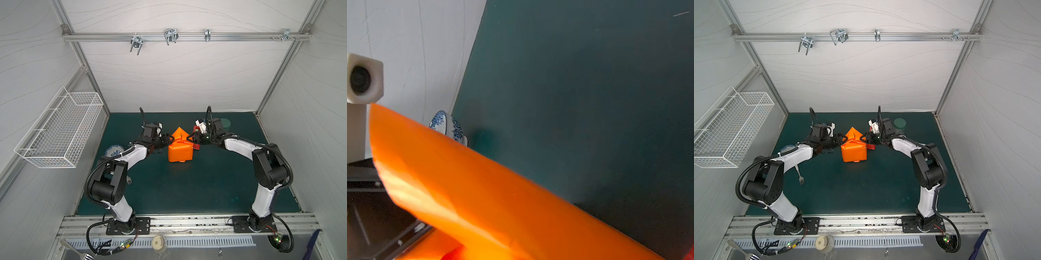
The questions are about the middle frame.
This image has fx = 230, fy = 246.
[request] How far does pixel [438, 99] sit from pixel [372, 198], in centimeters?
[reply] Roughly 52.3 centimeters.
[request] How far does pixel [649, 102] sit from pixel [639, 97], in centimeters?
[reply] Roughly 1.2 centimeters.
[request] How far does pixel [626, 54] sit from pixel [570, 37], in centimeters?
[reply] Roughly 10.5 centimeters.
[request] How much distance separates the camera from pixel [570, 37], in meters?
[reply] Roughly 0.324 meters.
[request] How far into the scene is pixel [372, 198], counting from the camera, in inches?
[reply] Roughly 6.1 inches.
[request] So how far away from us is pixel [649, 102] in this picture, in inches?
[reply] Roughly 7.9 inches.
